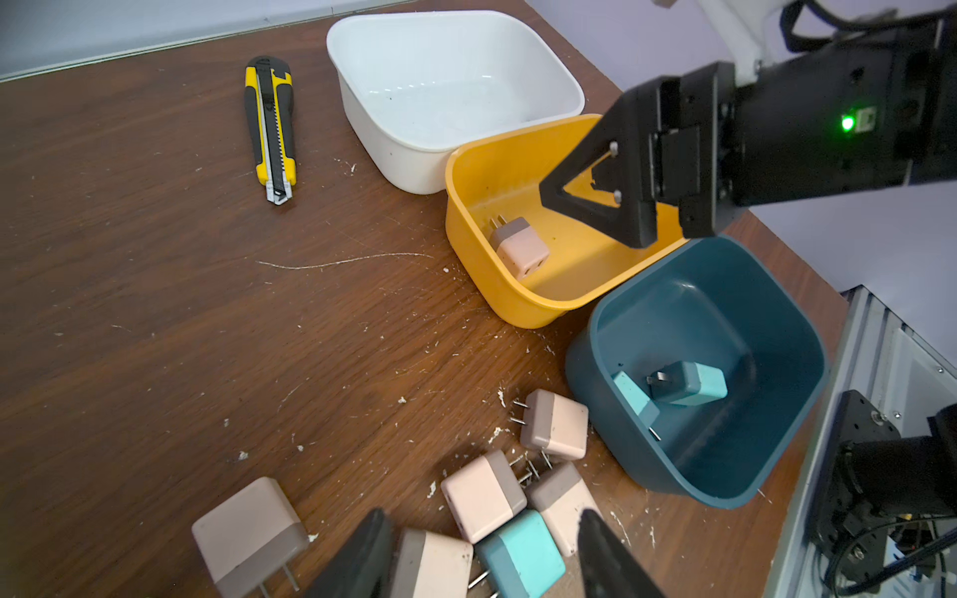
Which way and how far, horizontally and vertically, to line the fingers up with the yellow box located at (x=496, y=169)? No need to be exact. Spell it out. Answer: Two centimetres to the right; seven centimetres up
If the end effector travels 10 centimetres straight along where it's pointed, does it stop short of the yellow box? Answer: Yep
